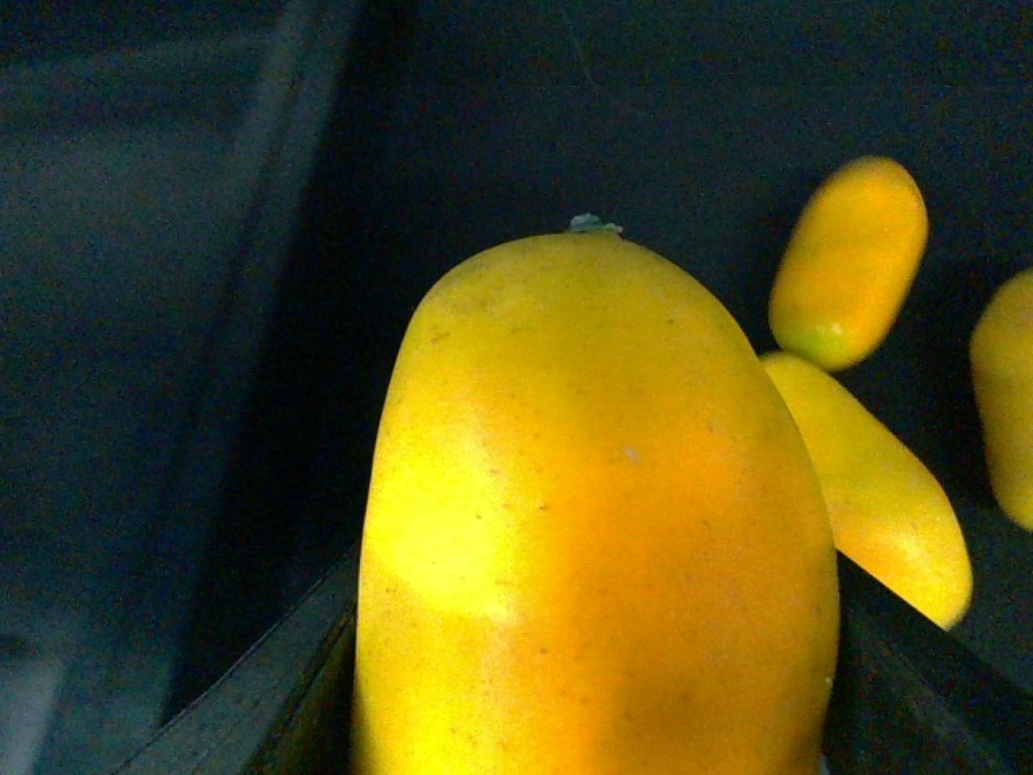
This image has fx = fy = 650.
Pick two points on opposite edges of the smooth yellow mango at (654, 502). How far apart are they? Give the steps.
Real size ≈ 5.4 cm
Edge pixels: (368, 502), (823, 502)
Size in pixels = 823 − 368 = 455 px
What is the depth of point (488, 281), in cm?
7.9
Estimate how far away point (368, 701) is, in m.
0.070
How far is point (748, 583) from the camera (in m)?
0.066
